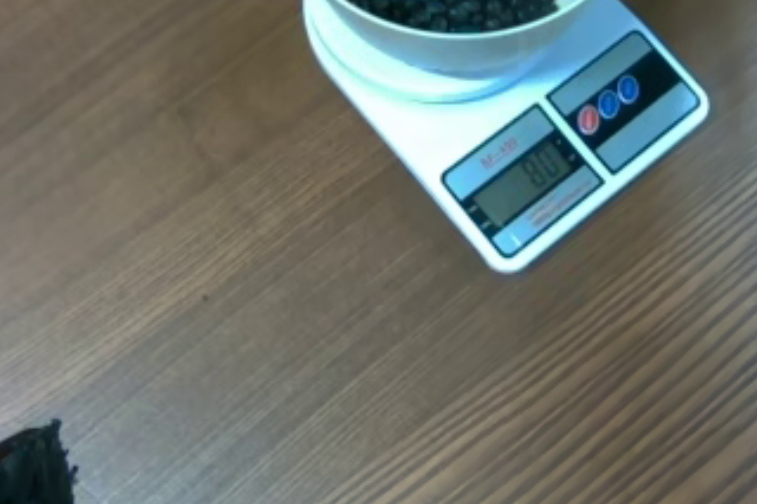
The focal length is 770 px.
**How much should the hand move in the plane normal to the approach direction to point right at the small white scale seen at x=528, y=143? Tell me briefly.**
It's 44 mm to the right and 75 mm down.

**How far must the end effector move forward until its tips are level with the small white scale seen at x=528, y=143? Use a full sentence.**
Counting only the direction the gripper points, the small white scale seen at x=528, y=143 is ahead of the jaw tips by 300 mm.

